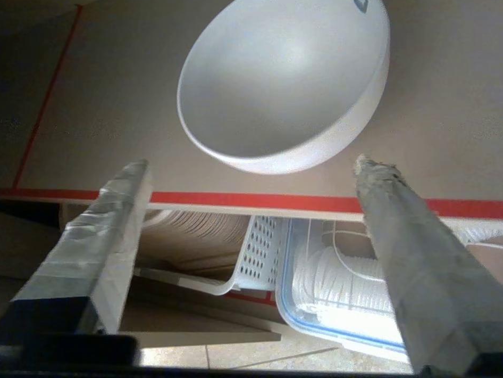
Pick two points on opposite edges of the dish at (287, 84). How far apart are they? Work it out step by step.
True span ≈ 11.6 cm
Opposite edges: (178, 84), (385, 84)
Apparent span = 385 - 178 = 207 px
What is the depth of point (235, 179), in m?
0.238
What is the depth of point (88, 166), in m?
0.326
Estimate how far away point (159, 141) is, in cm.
28.8
